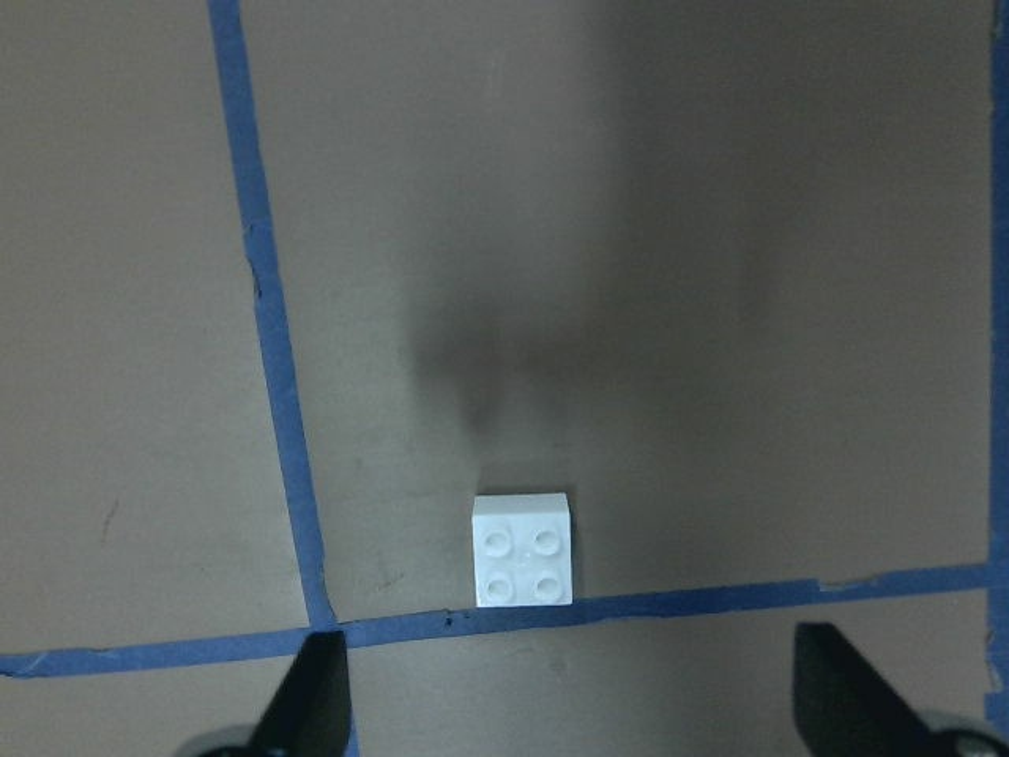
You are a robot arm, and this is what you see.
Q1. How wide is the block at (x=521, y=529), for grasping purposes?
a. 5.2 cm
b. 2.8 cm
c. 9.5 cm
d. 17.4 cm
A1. b. 2.8 cm

